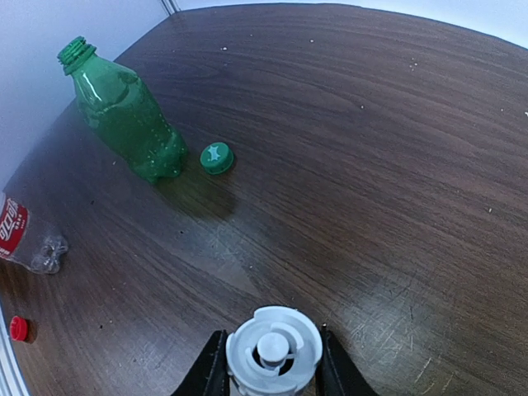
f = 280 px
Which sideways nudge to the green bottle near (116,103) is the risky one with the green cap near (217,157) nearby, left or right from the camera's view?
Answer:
Right
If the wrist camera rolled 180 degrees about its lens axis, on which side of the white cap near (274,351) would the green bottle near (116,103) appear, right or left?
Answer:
Right
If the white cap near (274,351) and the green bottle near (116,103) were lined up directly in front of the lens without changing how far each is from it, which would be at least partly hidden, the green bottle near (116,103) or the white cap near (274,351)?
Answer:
The green bottle
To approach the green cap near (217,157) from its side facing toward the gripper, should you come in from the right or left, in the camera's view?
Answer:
Right
